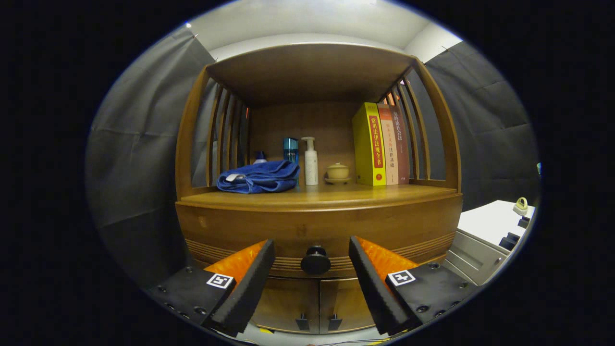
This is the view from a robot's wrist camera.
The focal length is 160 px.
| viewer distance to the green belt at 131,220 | Not visible |
| estimated depth of pixel 325,157 | 60.5 cm |
| direct distance pixel 248,117–the drawer at 315,233 | 61.0 cm |
